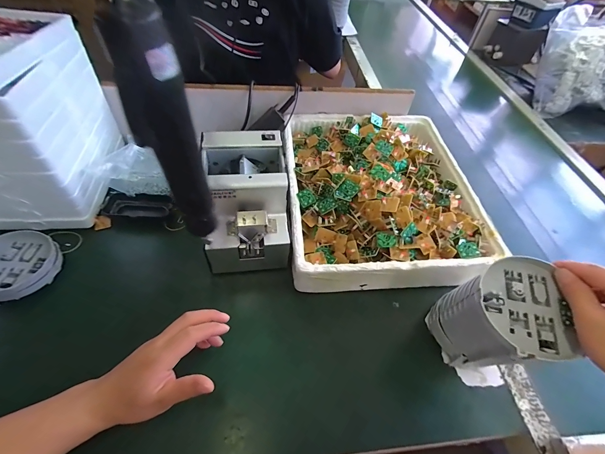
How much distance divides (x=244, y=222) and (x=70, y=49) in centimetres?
40.7

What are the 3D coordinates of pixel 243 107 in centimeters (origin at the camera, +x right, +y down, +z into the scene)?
(-11.9, -24.3, 59.8)

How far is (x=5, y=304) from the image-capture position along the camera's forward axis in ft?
1.362

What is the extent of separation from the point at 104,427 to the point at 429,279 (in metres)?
0.457

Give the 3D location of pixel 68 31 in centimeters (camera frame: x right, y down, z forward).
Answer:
(-36.6, -30.6, 45.8)

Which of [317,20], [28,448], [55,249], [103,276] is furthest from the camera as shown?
[317,20]

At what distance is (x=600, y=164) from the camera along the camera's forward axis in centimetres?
89.6

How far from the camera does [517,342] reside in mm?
289

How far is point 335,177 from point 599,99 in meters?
0.941

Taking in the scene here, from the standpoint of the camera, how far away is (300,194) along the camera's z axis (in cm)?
50.0

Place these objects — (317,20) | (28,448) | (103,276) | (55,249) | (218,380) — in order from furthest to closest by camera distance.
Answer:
(317,20) → (103,276) → (55,249) → (218,380) → (28,448)

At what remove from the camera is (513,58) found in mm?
1172

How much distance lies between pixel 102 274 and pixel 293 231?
0.341m

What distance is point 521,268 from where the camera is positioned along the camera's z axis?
1.068ft

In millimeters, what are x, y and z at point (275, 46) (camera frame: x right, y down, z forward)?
(-79, -527, 857)

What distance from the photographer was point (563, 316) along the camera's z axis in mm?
295

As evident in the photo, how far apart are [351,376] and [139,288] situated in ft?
1.301

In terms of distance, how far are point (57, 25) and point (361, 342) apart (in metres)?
0.677

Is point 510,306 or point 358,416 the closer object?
point 510,306

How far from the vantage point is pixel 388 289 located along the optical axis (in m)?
0.480

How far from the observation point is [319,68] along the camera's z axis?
980 mm

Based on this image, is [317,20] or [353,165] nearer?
[353,165]

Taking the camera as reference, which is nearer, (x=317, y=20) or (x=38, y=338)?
(x=38, y=338)
